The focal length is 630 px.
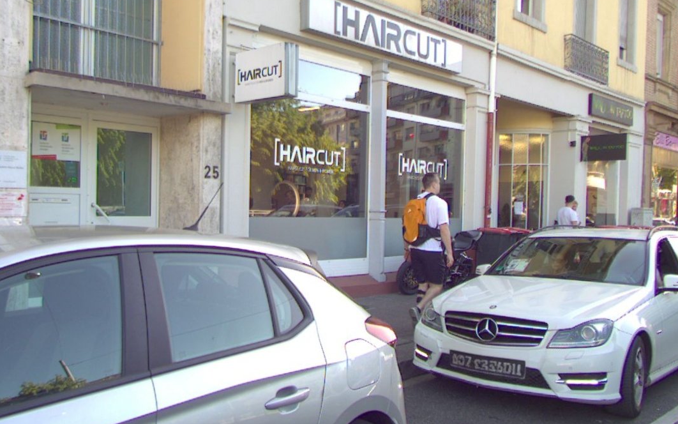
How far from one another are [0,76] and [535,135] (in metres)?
15.7

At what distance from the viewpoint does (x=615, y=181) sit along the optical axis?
19.3 meters

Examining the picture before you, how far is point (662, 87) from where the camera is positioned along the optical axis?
20793mm

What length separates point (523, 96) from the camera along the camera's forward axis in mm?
14106

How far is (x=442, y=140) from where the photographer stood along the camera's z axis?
1257 cm

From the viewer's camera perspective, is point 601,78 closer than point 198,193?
No

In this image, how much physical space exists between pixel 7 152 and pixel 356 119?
585 cm

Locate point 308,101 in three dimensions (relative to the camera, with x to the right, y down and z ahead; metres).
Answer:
(-0.47, -1.54, 9.30)

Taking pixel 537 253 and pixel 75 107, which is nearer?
pixel 75 107

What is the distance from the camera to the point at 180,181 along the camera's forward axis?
7.80m

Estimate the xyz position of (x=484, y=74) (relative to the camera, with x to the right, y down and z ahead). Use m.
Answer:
(2.70, -2.52, 12.70)

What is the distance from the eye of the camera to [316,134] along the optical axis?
1623cm

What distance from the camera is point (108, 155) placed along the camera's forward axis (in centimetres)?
897

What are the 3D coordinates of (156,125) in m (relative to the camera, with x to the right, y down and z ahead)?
(-2.39, -1.09, 8.03)

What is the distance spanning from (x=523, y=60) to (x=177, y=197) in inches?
347

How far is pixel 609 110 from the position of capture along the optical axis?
17.2 meters

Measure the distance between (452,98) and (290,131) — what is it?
196 inches

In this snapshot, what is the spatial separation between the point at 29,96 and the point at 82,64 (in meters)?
1.50

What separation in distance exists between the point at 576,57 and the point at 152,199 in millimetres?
11488

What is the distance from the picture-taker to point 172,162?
26.0 feet

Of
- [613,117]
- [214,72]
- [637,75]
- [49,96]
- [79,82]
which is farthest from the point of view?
[637,75]

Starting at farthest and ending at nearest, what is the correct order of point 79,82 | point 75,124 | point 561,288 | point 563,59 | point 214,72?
point 563,59 > point 214,72 > point 75,124 > point 79,82 > point 561,288

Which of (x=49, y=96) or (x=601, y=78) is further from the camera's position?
(x=601, y=78)
